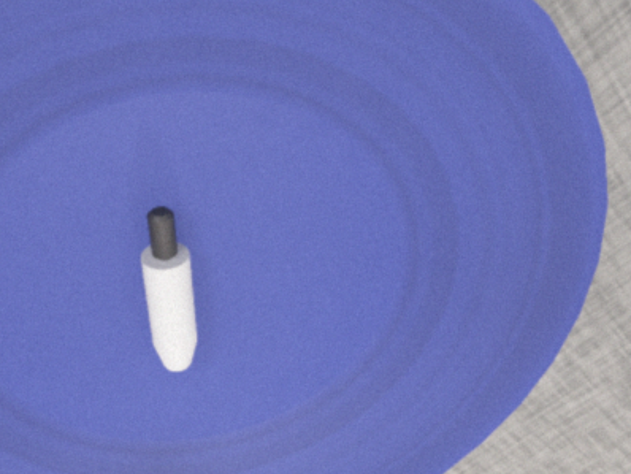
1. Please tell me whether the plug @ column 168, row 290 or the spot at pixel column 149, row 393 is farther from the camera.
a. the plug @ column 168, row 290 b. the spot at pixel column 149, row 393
b
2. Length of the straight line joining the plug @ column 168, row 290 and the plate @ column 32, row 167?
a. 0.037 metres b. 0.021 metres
a
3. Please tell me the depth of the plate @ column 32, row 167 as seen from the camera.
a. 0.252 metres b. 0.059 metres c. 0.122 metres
c
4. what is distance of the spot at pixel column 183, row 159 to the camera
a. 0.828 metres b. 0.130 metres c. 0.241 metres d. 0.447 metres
b
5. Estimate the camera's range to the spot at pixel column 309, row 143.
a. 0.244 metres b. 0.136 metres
b
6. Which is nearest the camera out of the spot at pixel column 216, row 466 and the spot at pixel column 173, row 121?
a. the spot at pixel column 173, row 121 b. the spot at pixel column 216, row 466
a
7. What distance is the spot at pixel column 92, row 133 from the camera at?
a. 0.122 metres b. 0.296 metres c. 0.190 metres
a
